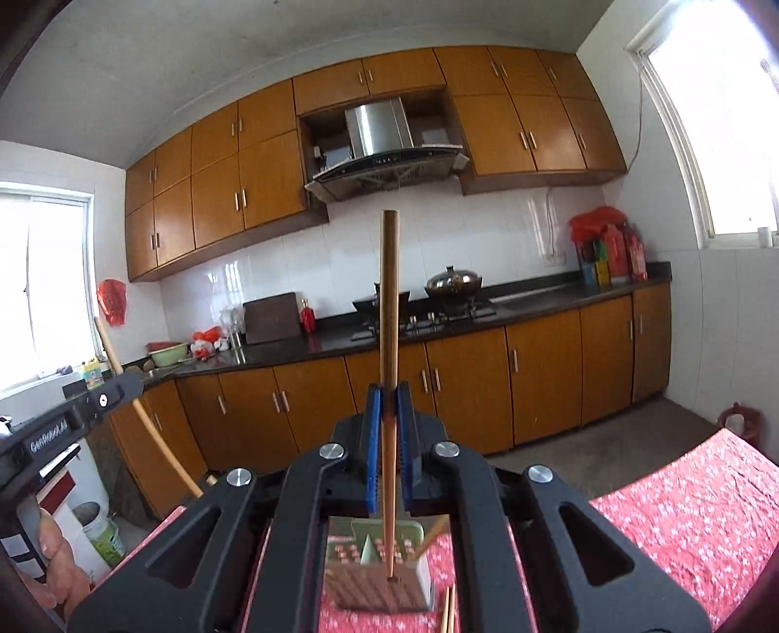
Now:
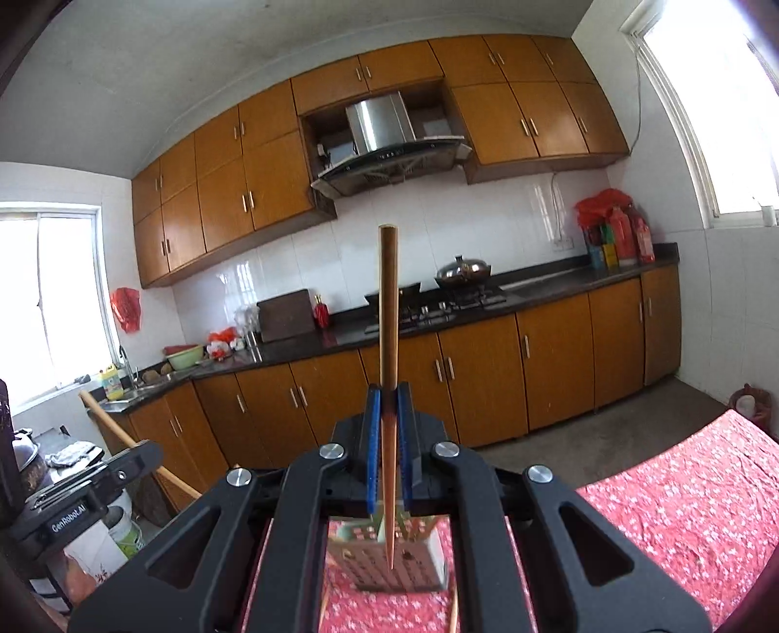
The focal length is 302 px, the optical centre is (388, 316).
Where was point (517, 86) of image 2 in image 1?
[519, 99]
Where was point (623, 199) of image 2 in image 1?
[618, 217]
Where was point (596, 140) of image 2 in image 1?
[594, 157]
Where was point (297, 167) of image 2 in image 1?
[292, 168]
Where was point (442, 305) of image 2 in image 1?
[431, 315]
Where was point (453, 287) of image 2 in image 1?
[443, 297]
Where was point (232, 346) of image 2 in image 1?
[216, 346]
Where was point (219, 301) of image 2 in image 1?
[205, 300]
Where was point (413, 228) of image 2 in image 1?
[405, 235]
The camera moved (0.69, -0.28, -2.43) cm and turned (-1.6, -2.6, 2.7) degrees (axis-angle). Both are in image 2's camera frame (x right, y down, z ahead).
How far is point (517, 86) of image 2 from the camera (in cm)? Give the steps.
In image 1: (519, 99)
Lens distortion: too large to triangulate
Estimated depth ~ 127.0 cm
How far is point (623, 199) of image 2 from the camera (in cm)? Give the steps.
In image 1: (618, 217)
Lens distortion: too large to triangulate
Estimated depth ~ 140.2 cm
